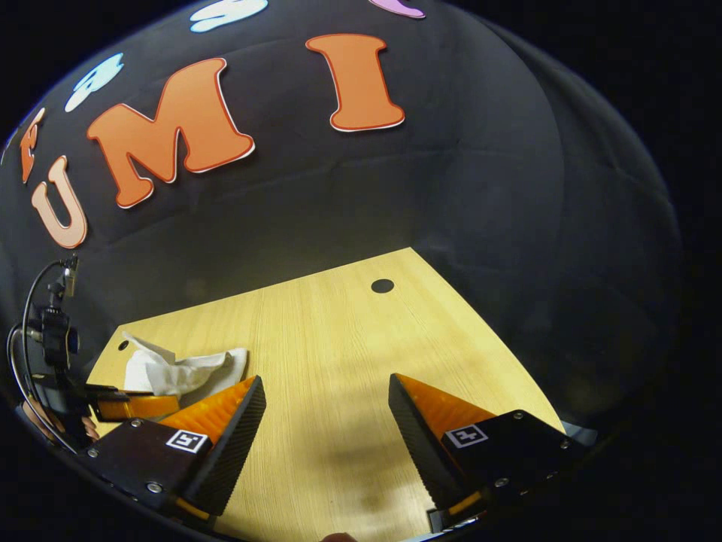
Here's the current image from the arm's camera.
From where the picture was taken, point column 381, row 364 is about 385 mm away.
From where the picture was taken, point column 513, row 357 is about 332 mm away.
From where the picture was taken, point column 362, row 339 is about 443 mm away.
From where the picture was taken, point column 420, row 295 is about 522 mm away.
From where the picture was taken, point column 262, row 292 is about 634 mm away.
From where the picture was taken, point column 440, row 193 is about 584 mm away.
